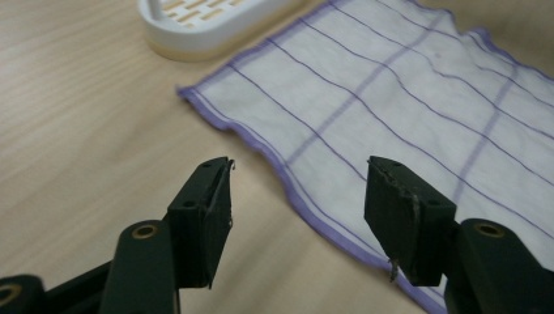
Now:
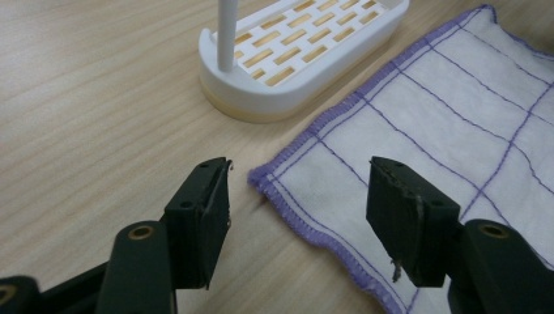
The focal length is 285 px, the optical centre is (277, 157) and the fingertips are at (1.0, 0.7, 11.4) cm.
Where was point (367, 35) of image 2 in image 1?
out of view
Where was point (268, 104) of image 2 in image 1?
[191, 42]
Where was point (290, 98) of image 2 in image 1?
[209, 38]
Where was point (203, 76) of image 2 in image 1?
[145, 31]
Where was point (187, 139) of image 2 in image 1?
[133, 73]
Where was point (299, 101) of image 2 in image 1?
[218, 43]
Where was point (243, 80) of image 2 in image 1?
[170, 24]
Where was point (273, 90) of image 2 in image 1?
[193, 30]
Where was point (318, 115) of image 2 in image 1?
[235, 54]
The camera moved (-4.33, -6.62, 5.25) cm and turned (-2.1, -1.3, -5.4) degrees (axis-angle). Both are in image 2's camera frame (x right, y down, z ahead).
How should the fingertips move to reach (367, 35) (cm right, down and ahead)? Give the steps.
Same point in image 1: out of view, so can't triangulate
Depth by eye ≈ 17.2 cm
Right of the camera = (x − centre x) × depth / focal length = (367 − 277) × 17.2 / 285 = 5.4 cm
Down from the camera = (y − centre y) × depth / focal length = (35 − 157) × 17.2 / 285 = -7.4 cm
Offset = (right, down, depth) − fingertips = (5.4, -7.4, 17.2) − (1.0, 0.7, 11.4) = (4.4, -8.1, 5.8) cm
If I closed now, would that point be between the fingertips? no
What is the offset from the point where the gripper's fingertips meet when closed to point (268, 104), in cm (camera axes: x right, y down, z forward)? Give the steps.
Same point in image 1: (191, 42)
Lens distortion: small
Without the rotation = (191, 42) rotated by (2.1, 1.3, 5.4) degrees = (208, 23)
Disparity in y = 23 − 104 = -81 px
Pixels from centre = 23 − 157 = -134 px
Depth = (focal length × move down − pixels from centre × move ahead) / disparity = (285 × (-6.62) − (-134) × 5.25) / (-81) = (-1886.7 − (-703.5)) / (-81) = -1183.2 / (-81) = 14.6 cm
Right of the camera = (x − centre x) × depth / focal length = (268 − 277) × 14.6 / 285 = -0.5 cm
Down from the camera = (y − centre y) × depth / focal length = (104 − 157) × 14.6 / 285 = -2.7 cm
Offset = (right, down, depth) − fingertips = (-0.5, -2.7, 14.6) − (1.0, 0.7, 11.4) = (-1.5, -3.4, 3.2) cm
If I closed now, would that point be between the fingertips? no
